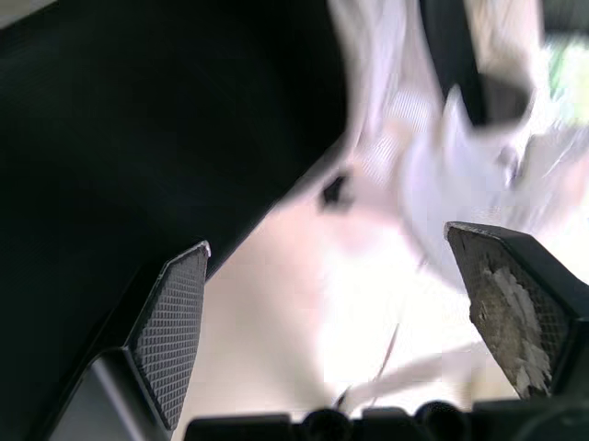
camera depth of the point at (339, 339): 9.1in
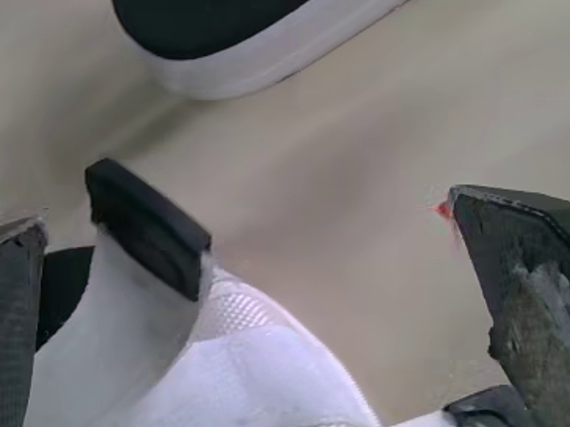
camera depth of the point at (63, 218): 7.7in
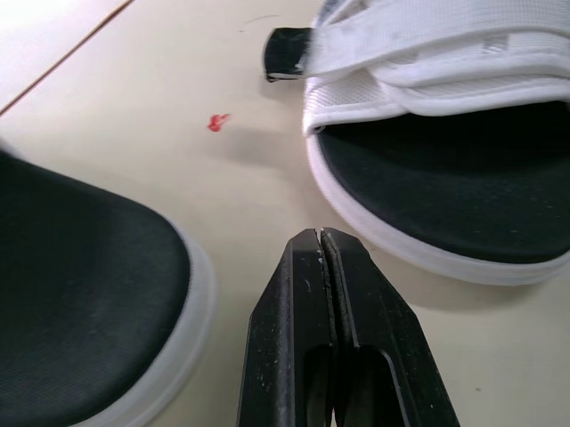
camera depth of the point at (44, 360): 3.8in
